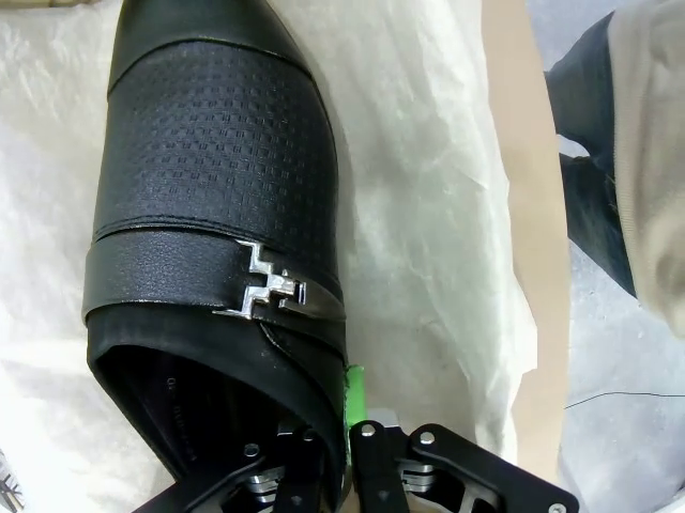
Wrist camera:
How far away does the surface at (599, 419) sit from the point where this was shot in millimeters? 1242mm.
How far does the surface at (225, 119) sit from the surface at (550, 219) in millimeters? 185mm.
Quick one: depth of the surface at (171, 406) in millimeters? 111mm.
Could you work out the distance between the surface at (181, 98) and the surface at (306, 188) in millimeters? 47mm.
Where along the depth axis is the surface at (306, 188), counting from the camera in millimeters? 115mm.
